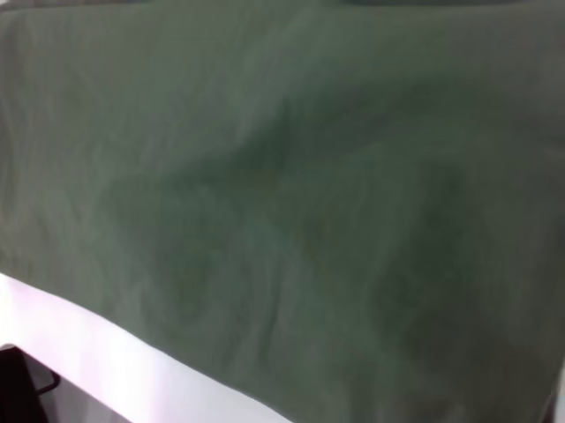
| distance from camera to the spot at pixel (278, 285) | 0.276 m. |
| camera depth of the spot at pixel (217, 343) | 0.305 m. |
| the spot at pixel (138, 378) camera depth | 0.359 m. |
| lens-to-spot at pixel (532, 250) distance | 0.199 m. |
| deeper of the spot at pixel (474, 43) and the spot at pixel (361, 281) | The spot at pixel (361, 281). |
| estimated 3D distance, the spot at pixel (361, 281) to the spot at pixel (532, 250) | 0.074 m. |
| distance camera to the spot at pixel (192, 38) | 0.306 m. |
